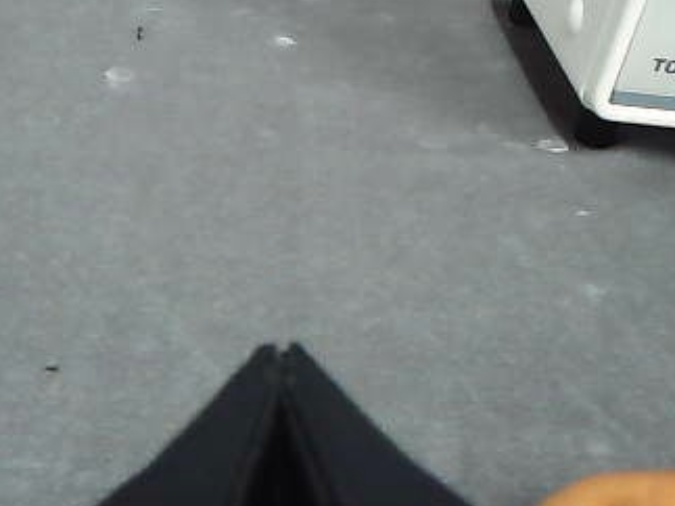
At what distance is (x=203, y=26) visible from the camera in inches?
19.64

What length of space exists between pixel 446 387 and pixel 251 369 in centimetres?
19.4

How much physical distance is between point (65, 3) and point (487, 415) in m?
0.328

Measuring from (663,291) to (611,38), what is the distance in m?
0.111

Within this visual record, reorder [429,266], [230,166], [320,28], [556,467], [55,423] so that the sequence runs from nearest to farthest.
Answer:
[55,423] → [556,467] → [429,266] → [230,166] → [320,28]

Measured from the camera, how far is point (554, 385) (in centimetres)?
31.8

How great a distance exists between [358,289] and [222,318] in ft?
0.172

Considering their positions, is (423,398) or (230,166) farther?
(230,166)

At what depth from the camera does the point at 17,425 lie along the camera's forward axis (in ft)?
0.873

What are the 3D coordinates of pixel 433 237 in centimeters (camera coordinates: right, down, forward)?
(3.7, -0.6, 37.4)

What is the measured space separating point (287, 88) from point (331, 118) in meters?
0.032

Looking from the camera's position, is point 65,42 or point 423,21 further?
point 423,21

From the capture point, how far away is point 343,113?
17.46 inches

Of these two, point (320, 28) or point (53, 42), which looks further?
point (320, 28)

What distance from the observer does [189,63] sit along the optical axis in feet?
1.513

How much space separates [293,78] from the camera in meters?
0.466

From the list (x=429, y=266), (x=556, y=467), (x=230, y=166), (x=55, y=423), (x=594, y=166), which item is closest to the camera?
(x=55, y=423)

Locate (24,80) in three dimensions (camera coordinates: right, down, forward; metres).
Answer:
(-0.143, -0.078, 0.421)

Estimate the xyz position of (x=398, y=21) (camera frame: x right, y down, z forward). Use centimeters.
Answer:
(3.5, -13.4, 54.5)

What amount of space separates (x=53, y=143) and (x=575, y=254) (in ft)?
0.705

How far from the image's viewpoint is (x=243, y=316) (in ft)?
1.043

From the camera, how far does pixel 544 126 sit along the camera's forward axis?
0.464 m

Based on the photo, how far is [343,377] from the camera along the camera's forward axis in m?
0.304
